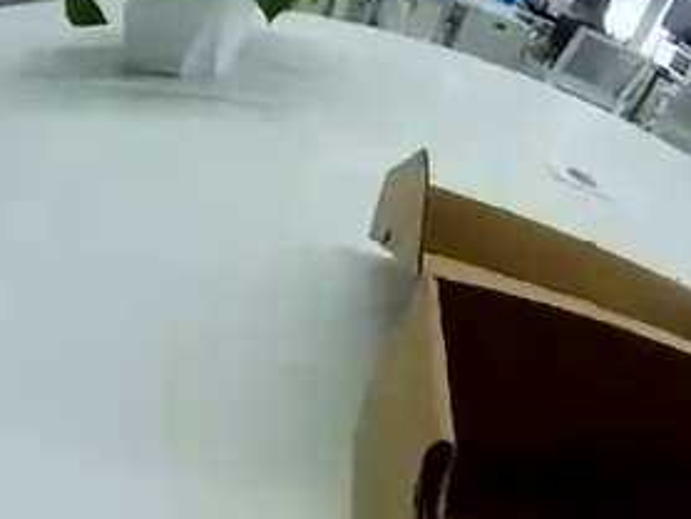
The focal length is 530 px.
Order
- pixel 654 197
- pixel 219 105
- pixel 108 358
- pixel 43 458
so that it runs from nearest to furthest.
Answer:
pixel 43 458
pixel 108 358
pixel 219 105
pixel 654 197

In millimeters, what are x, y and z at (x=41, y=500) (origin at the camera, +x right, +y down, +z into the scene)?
(-117, 78, 157)

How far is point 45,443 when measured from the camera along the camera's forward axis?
0.579ft

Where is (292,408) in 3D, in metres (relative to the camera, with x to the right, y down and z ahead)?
(-0.024, 0.063, 0.217)

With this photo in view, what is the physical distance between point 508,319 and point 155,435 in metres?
0.14

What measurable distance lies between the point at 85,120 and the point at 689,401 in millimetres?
475

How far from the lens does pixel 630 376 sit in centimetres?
16.2

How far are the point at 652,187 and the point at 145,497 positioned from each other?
75.1 centimetres

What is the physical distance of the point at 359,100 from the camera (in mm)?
574

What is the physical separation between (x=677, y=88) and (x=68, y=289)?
3588 millimetres

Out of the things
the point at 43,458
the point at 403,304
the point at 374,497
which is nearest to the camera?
the point at 374,497

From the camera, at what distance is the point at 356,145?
1.515ft

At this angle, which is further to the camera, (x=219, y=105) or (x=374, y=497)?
(x=219, y=105)

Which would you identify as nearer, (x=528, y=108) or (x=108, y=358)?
(x=108, y=358)

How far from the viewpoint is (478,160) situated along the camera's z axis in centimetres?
51.2

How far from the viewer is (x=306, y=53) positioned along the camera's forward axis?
0.71m

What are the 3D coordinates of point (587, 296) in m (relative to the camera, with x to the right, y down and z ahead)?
(0.148, 0.018, 0.299)

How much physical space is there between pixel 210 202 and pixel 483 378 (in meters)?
0.23

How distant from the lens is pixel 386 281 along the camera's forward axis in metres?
0.30

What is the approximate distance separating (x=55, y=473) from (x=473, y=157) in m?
0.46

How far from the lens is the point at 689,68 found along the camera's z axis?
9.846ft

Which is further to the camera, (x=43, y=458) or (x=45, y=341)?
(x=45, y=341)

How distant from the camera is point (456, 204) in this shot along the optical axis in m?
0.28
